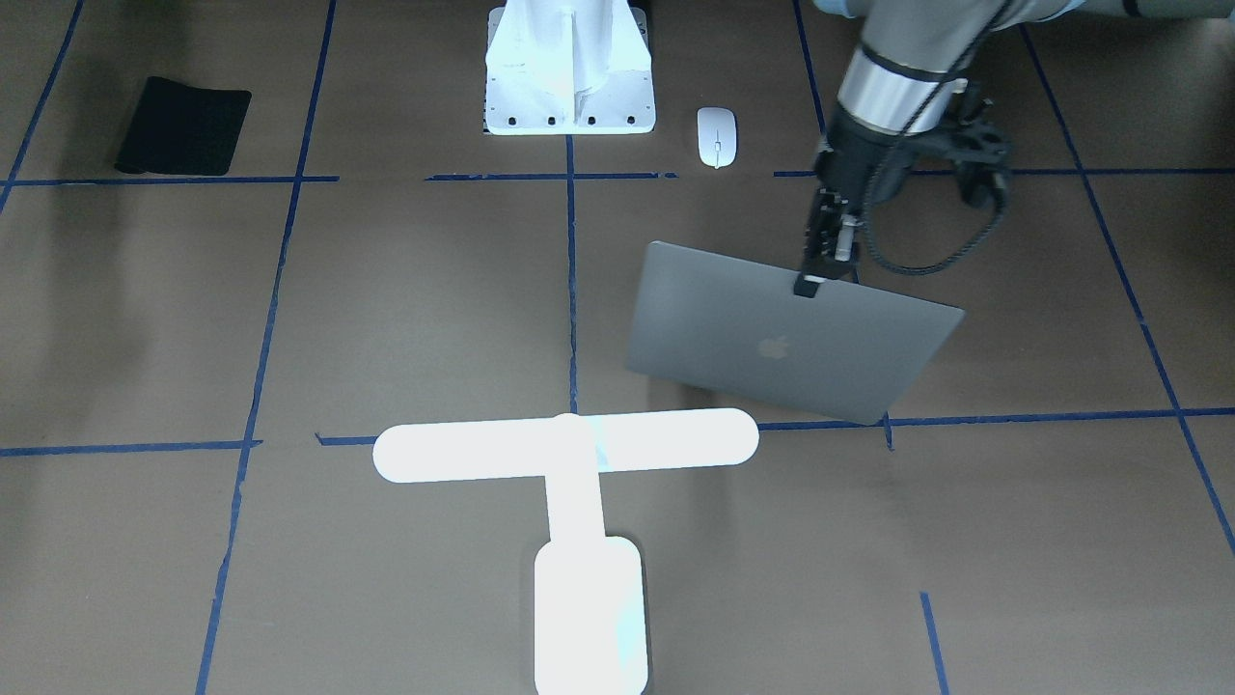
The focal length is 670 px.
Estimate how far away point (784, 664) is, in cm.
73.8
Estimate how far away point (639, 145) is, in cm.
102.8
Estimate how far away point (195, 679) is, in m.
0.706
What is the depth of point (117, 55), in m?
1.061
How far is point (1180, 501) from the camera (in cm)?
83.6
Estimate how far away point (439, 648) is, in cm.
72.8
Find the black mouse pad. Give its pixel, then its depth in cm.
(176, 127), 99.8 cm
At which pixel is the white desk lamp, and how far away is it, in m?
(590, 630), 0.425 m
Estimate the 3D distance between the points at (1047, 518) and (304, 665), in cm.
87.9
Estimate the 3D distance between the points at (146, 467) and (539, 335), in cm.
49.3
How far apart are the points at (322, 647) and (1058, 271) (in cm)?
108.4
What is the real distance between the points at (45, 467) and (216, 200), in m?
0.405
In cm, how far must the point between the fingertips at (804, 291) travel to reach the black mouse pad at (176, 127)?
95.6
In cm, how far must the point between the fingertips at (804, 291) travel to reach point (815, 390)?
15.2
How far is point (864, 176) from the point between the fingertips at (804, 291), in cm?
15.4
